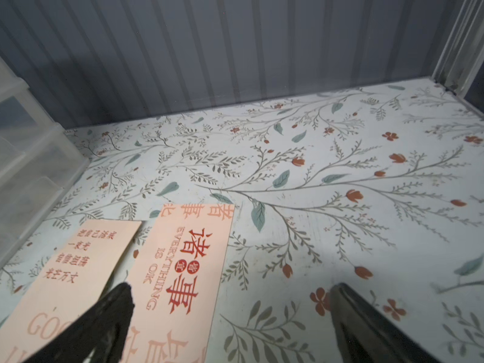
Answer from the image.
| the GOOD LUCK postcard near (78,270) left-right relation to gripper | Left. |
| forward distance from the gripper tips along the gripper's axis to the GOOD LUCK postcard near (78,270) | 0.086 meters. |
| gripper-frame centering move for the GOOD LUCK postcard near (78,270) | Left: 0.163 meters / down: 0.086 meters. |
